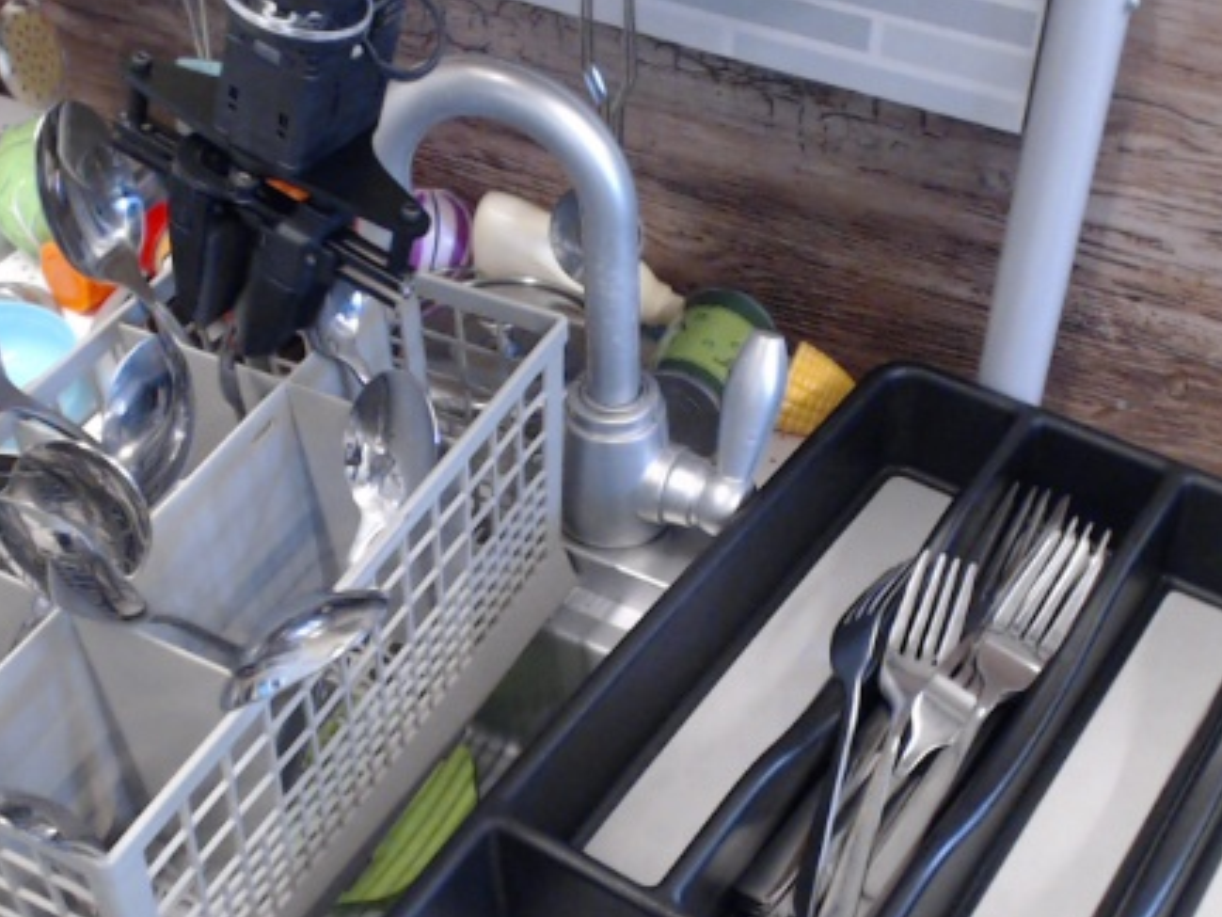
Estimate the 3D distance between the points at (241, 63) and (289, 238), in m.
0.049
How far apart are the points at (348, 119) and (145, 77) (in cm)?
5.9
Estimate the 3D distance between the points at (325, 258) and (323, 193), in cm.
2.4
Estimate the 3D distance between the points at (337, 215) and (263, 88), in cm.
4.3
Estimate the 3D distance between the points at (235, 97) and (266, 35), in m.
0.031
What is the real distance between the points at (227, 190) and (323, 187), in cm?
3.8
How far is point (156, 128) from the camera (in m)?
0.502
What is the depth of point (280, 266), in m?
0.490
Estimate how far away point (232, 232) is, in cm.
51.5
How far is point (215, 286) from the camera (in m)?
0.524
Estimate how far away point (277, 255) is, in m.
0.488
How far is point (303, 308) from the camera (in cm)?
52.6
